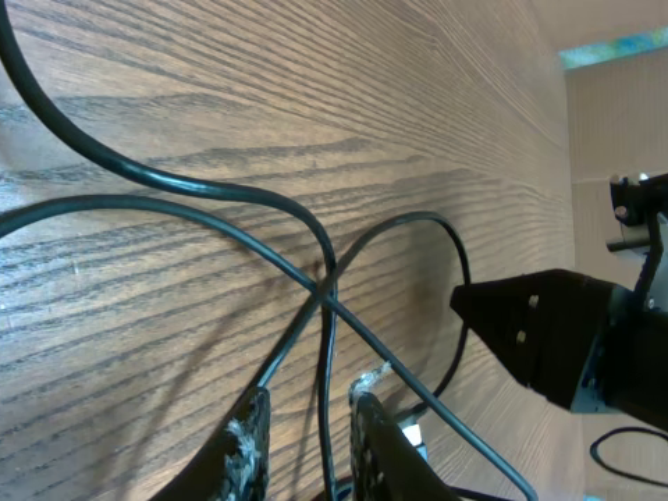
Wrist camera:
Which has the lower depth value, point <433, 169> or point <359, 81>? Tell me briefly.
Point <359, 81>, it seems.

Find the distance between point <323, 25> and the camera. Round it. Tell me briefly.
Around 21 cm.

Does point <526, 446> appear closer to the camera than point <402, 36> in this picture?
no

